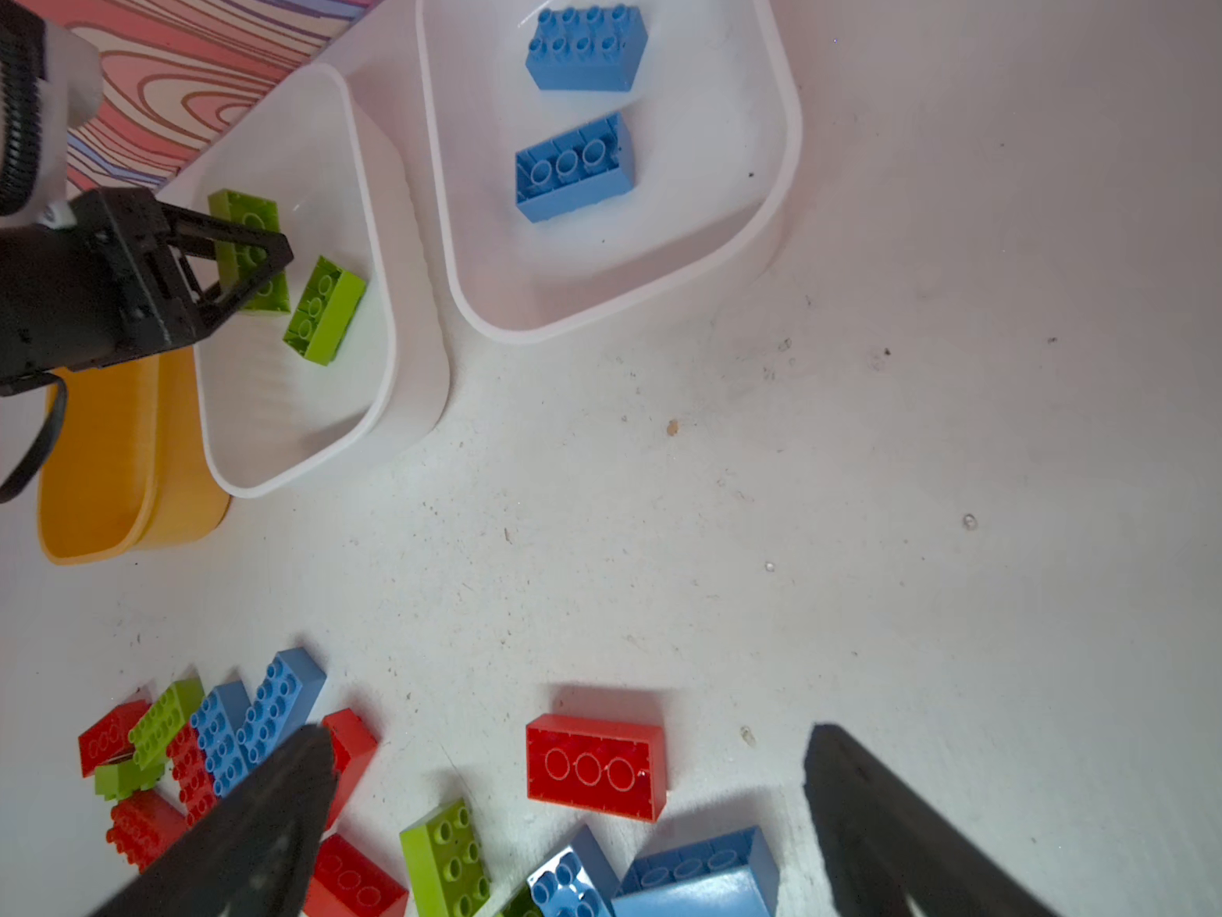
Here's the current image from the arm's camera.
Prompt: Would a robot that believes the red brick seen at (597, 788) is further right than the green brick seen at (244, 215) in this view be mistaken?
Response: no

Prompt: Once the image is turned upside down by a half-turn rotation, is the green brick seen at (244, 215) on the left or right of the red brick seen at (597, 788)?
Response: right

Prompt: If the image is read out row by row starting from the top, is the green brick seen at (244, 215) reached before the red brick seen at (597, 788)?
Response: yes

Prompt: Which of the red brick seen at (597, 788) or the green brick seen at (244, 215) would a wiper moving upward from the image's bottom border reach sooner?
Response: the red brick

